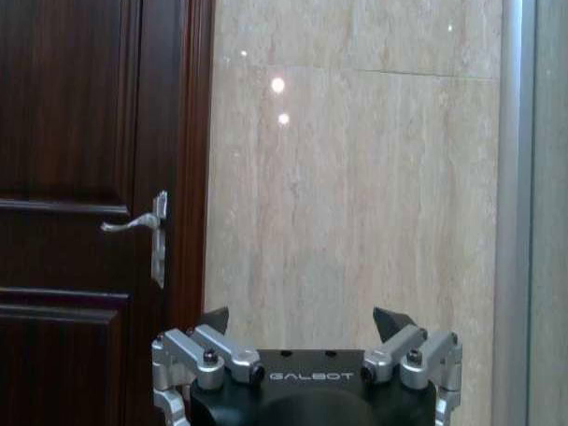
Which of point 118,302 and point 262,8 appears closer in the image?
point 262,8

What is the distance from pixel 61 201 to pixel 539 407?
3.024 feet

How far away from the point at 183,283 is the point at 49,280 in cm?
35.4

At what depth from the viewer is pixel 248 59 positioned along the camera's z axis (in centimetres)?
53.6

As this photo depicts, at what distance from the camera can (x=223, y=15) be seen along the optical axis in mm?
540

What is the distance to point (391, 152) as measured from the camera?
526 millimetres

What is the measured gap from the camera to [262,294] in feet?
1.73

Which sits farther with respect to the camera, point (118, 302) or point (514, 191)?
point (118, 302)

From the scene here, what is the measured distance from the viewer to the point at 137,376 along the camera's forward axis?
0.63 meters

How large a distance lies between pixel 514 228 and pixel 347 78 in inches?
13.16

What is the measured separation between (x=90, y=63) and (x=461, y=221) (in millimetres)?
775

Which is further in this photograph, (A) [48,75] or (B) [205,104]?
(A) [48,75]

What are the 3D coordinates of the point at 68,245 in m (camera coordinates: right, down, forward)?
(-0.455, 0.051, 0.639)

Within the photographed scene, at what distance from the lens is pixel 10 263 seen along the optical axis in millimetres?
643

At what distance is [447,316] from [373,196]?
0.20 meters

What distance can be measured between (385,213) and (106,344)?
59.7 centimetres

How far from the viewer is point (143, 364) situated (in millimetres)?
631

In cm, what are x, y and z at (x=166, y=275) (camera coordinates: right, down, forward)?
(-24.0, 9.5, 62.1)

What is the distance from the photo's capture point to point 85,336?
63.5 cm

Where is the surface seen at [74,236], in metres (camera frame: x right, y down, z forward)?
(-0.443, 0.038, 0.639)

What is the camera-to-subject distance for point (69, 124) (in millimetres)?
646
